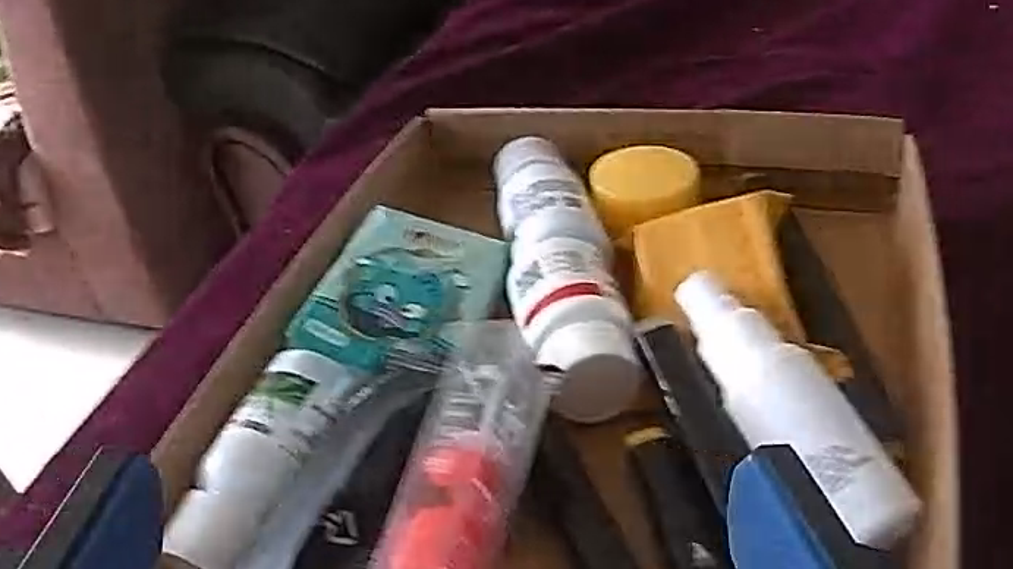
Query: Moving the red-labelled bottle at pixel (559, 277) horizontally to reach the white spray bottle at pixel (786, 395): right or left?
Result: Right.
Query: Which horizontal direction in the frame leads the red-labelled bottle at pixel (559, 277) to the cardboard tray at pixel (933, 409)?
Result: Right.
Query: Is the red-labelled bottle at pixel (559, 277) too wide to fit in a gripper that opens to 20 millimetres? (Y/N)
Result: Y.
